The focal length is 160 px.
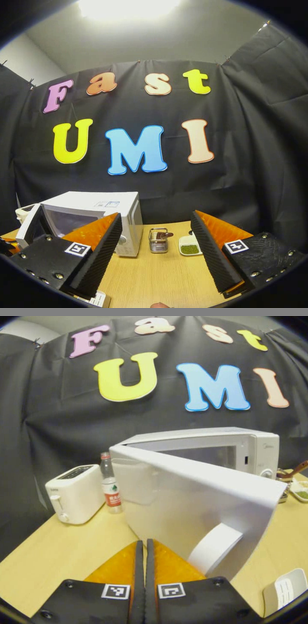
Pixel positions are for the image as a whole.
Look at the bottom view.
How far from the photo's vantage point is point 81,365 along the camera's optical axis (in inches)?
24.79

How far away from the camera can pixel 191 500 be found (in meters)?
0.15

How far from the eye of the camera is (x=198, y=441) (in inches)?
13.86

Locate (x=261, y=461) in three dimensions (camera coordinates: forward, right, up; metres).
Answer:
(0.341, 0.288, 0.025)

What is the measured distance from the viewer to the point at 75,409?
68.4cm

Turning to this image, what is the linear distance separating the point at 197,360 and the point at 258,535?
0.92 m

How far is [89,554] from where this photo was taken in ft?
1.09

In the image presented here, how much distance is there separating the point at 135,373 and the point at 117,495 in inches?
26.86

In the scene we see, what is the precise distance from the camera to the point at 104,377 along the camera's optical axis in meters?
0.65

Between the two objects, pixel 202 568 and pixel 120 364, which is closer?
pixel 202 568

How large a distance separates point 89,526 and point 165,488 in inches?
16.15

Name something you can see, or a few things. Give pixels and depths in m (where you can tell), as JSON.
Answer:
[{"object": "white microwave", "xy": [221, 442], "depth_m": 0.351}, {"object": "white dish", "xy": [285, 591]}, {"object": "water bottle", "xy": [109, 483]}, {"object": "wooden table", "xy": [61, 551], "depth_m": 0.331}, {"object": "white toaster", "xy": [73, 493], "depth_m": 0.439}]

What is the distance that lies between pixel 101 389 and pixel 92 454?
0.40 m

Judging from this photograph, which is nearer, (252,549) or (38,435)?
(252,549)

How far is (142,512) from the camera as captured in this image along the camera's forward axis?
0.28 m

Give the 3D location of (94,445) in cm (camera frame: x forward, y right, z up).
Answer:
(75.1, -30.7, 14.4)

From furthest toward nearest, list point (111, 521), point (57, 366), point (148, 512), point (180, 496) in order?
point (57, 366) → point (111, 521) → point (148, 512) → point (180, 496)

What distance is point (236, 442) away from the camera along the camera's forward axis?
0.35 meters
